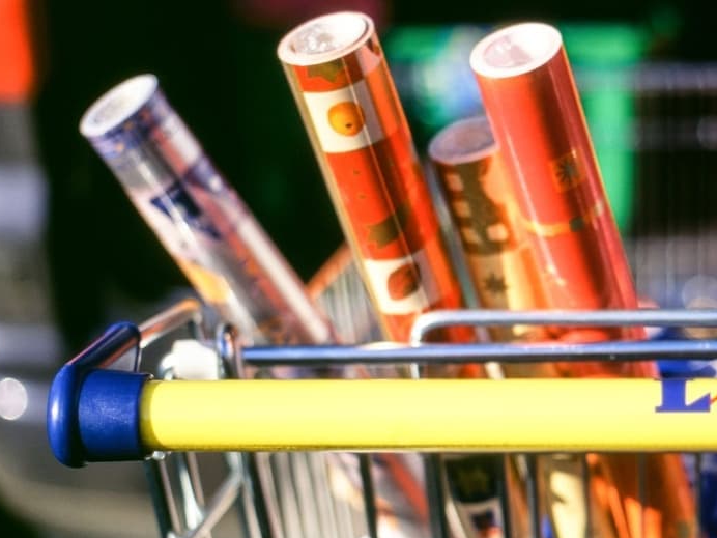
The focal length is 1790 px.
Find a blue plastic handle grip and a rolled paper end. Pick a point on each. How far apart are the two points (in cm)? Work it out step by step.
Blue plastic handle grip: at (97, 402), depth: about 72.3 cm
Rolled paper end: at (324, 38), depth: about 77.1 cm
Gap across the image: about 17.7 cm
Depth gap = 77.1 - 72.3 = 4.8 cm
Total distance = sqrt(gap across the image^2 + depth gap^2) = sqrt(17.7^2 + 4.8^2) = 18.3 cm
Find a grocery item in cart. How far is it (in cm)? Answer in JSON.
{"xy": [594, 283], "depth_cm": 81.5}
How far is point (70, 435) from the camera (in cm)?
72.1
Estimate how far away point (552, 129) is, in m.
0.762
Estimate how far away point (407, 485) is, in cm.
90.2
